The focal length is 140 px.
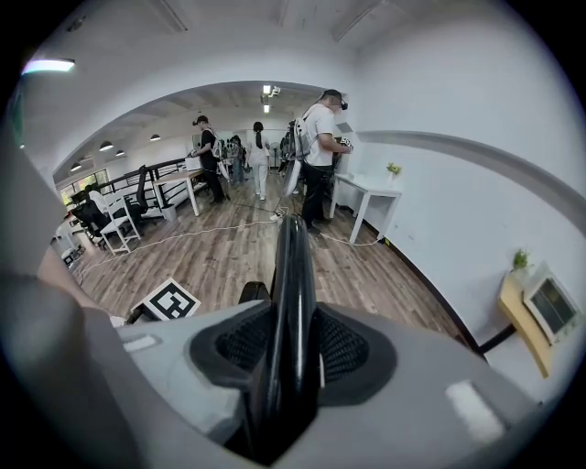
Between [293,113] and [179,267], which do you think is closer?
[179,267]

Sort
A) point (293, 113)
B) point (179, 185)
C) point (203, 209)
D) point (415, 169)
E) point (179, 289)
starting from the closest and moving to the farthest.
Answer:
point (179, 289)
point (415, 169)
point (203, 209)
point (179, 185)
point (293, 113)

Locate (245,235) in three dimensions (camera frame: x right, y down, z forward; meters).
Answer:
(-0.659, 0.020, 1.853)

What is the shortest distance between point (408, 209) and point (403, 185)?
1.035 feet

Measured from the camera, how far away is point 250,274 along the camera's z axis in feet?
4.288

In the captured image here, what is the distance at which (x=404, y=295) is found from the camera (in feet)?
3.645

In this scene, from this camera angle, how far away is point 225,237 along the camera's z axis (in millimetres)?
1794

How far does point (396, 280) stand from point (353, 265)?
51.0cm

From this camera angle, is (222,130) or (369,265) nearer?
(369,265)

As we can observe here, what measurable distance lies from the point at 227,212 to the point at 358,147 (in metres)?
2.693

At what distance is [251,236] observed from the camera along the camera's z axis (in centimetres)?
183.7

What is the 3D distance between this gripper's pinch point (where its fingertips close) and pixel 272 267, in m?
1.342

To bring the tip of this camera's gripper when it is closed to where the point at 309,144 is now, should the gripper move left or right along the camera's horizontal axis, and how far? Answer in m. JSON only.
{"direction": "right", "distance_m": 0.180}

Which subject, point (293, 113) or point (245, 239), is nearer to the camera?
point (245, 239)

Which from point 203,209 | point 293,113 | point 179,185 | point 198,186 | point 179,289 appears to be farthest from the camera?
point 293,113

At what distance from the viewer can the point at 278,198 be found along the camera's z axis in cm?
317.7

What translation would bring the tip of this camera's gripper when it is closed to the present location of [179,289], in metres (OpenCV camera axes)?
(-1.078, 0.474, 0.931)

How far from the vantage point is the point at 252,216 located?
2.348m

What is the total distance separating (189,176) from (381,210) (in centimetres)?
312.4

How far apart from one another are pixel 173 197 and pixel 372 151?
4199 mm

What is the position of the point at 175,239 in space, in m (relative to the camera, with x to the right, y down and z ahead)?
(-1.740, 0.076, 1.672)

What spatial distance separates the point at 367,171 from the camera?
2.043 metres

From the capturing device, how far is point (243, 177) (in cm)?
479.8

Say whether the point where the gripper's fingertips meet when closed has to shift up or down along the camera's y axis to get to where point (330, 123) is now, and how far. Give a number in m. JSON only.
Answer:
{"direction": "up", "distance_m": 1.145}

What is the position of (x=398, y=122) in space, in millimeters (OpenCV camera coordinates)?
(1286, -1370, 1157)

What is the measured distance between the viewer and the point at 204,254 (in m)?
1.489

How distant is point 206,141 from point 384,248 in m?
3.395
